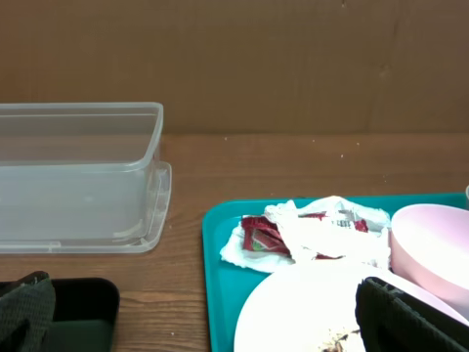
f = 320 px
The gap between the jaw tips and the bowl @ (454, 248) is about 34.3 centimetres.
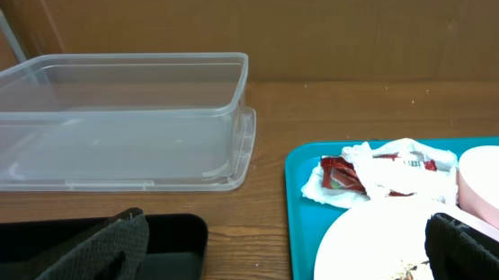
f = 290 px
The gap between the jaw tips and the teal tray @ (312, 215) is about 21.9 centimetres.
